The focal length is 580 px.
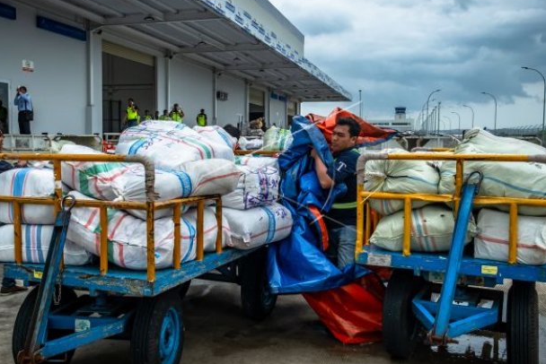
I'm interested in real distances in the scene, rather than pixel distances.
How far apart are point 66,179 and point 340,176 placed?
2.17 meters

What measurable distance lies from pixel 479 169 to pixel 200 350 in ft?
7.71

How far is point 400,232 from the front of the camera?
3.91 meters

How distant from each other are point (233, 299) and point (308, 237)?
4.37 ft

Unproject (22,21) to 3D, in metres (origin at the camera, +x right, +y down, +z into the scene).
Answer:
(-6.70, -4.32, 15.62)

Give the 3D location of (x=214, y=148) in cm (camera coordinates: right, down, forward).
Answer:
(-43, -24, 422)

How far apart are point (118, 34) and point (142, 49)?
181 centimetres

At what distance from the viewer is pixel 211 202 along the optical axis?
397 cm

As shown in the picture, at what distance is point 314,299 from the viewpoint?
15.2 feet

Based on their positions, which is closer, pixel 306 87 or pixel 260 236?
pixel 260 236

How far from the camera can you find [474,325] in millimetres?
3712

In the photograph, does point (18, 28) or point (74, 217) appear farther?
point (18, 28)

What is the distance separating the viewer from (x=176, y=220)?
331cm

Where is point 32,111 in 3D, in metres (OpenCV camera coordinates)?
(-6.55, -1.92, 15.93)

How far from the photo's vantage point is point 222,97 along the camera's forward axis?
29.9 meters

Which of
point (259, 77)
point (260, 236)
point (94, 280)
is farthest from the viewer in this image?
point (259, 77)

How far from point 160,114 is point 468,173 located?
20294 millimetres

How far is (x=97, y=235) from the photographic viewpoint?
129 inches

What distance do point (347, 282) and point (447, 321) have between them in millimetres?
1174

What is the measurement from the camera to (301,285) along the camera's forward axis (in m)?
4.54

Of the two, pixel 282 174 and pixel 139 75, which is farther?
pixel 139 75

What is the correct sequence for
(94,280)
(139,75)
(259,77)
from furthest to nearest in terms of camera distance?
(259,77), (139,75), (94,280)

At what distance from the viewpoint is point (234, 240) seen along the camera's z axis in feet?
13.6
